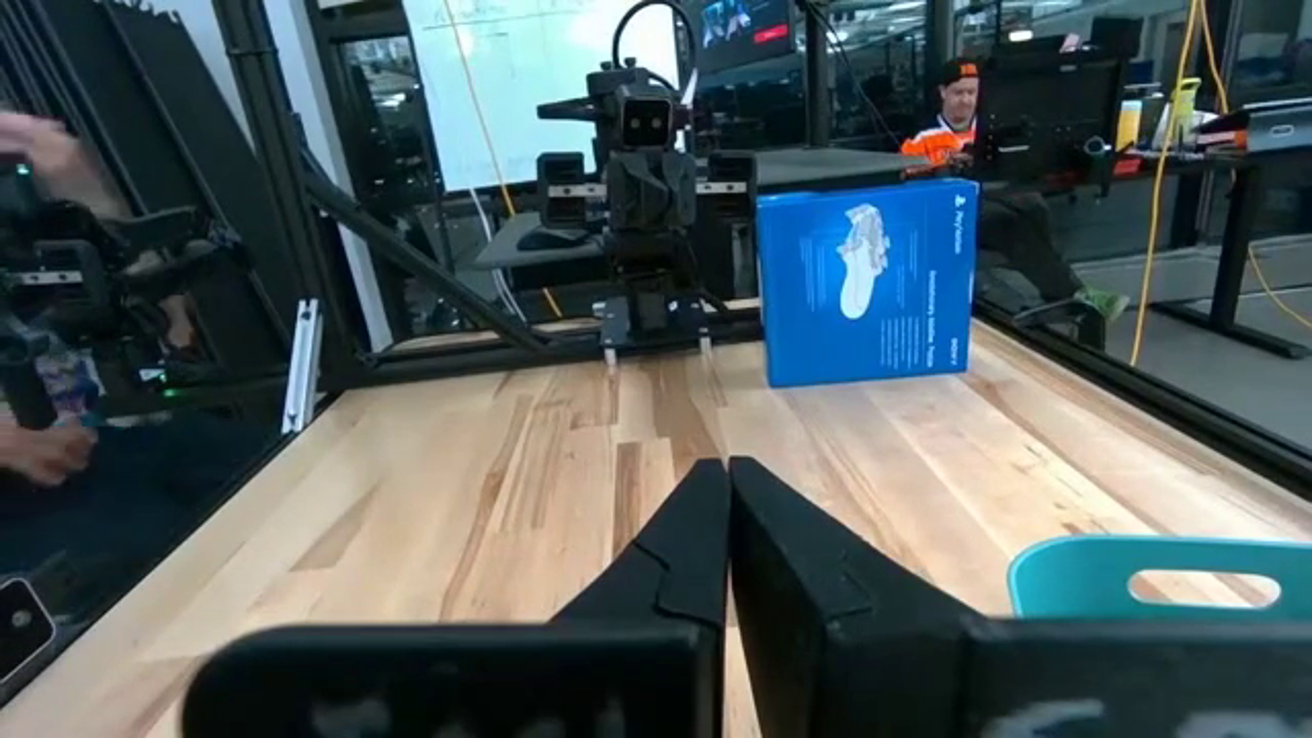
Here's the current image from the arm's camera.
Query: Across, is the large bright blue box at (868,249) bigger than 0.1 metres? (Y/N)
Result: Y
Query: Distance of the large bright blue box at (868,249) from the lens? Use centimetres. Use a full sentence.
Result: The distance from the camera to the large bright blue box at (868,249) is 57.3 centimetres.
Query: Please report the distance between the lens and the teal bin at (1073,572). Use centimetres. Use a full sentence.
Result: Relative to the camera, the teal bin at (1073,572) sits at a depth of 25.2 centimetres.
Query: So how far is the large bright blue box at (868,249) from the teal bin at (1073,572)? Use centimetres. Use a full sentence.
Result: The vector from the large bright blue box at (868,249) to the teal bin at (1073,572) has a length of 36.9 centimetres.
